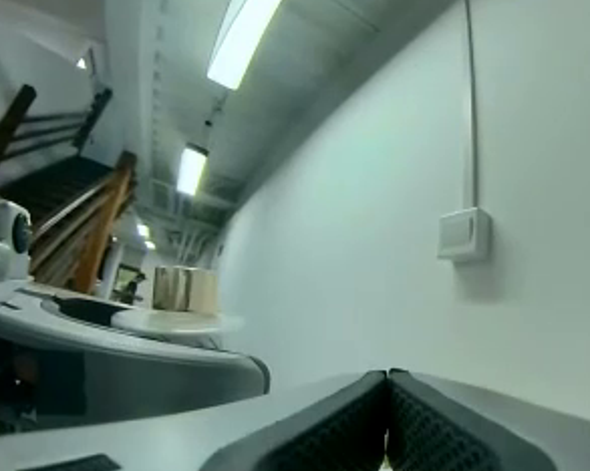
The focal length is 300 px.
Query: Which lies at a shorter distance from the camera: pixel <572, 9> or pixel <170, 141>?
Result: Should be pixel <572, 9>.
Query: Pixel <522, 290> is how far from the camera? A rough figure will do.
Result: 365 mm, roughly.
Query: How far is it from pixel <522, 290> over to pixel <323, 371>? A rough figure will do.
Result: The distance is about 623 mm.
